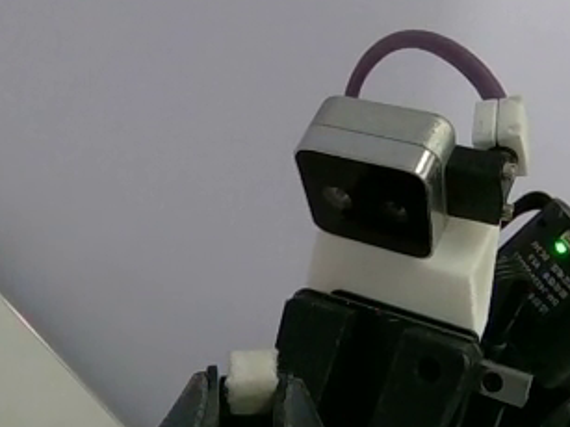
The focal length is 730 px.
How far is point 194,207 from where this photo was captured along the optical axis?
2.684 feet

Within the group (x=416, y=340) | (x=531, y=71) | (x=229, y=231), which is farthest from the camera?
(x=229, y=231)

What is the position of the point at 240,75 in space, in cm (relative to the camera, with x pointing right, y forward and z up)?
(-4.7, 79.2, 14.4)

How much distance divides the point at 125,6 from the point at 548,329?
2.110 ft

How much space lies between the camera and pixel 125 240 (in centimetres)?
83.0

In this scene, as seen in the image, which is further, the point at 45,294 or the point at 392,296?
the point at 45,294

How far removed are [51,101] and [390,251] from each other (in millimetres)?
668

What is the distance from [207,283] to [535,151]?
0.385m

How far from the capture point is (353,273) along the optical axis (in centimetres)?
23.3

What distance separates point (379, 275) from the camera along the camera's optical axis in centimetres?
22.9

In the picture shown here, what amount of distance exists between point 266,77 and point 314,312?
602 millimetres

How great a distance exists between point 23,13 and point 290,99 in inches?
11.80

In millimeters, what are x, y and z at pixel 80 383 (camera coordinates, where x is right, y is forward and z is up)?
(-227, 790, -189)

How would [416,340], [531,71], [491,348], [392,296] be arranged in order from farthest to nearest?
[531,71]
[491,348]
[392,296]
[416,340]

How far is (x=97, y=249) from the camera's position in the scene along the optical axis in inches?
32.84

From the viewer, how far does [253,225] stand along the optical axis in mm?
815

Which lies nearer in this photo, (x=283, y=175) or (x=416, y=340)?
(x=416, y=340)

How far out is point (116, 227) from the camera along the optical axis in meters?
0.829

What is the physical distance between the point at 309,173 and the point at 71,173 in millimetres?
655

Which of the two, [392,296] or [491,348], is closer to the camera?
[392,296]

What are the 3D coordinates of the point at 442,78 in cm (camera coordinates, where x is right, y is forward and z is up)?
(16.3, 77.4, 13.7)

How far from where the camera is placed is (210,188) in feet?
2.668

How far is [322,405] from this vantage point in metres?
0.206
